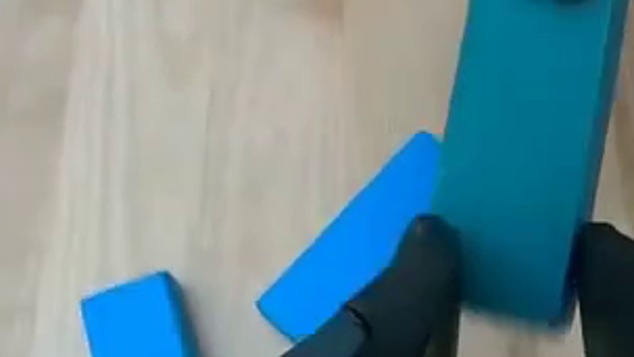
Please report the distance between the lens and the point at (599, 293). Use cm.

Looks like 8.7 cm.

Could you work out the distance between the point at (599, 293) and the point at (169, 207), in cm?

About 15.8 cm apart.

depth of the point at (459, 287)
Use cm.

It's about 9.2 cm away.

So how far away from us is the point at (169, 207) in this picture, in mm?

221 mm, roughly.

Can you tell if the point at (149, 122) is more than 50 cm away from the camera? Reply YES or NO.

NO

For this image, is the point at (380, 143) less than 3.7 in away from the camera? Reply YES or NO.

NO

